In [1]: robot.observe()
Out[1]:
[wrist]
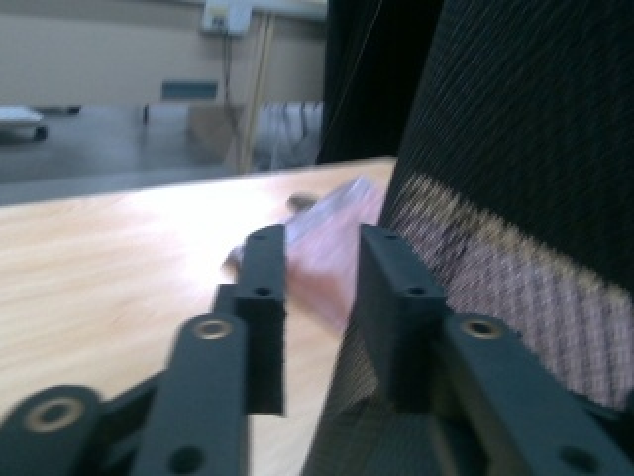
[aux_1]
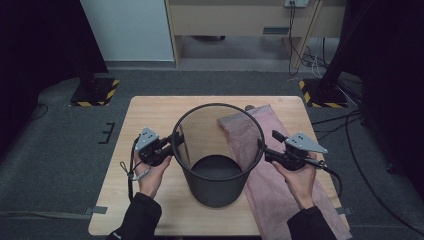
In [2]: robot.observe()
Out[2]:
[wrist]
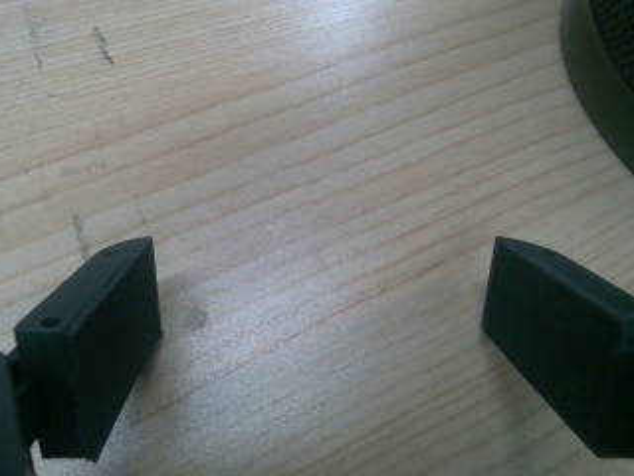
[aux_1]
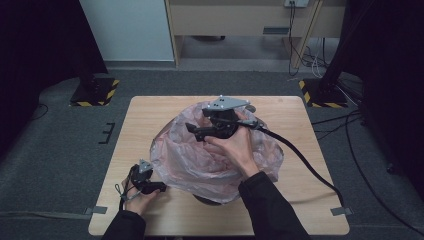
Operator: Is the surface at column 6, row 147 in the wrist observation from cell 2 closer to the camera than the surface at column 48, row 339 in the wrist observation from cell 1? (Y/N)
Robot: Y.
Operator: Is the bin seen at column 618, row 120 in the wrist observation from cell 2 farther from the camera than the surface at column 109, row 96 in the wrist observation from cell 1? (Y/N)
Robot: N.
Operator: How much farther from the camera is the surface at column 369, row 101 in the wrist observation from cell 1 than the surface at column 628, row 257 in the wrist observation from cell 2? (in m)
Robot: 1.40
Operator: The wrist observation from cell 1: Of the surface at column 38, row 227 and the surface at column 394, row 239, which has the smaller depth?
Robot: surface at column 394, row 239
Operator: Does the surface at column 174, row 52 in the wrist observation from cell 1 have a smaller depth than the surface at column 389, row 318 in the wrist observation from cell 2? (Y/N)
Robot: N.
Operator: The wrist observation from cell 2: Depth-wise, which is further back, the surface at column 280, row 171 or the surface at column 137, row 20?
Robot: surface at column 137, row 20
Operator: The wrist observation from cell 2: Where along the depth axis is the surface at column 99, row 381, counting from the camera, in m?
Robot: 0.06
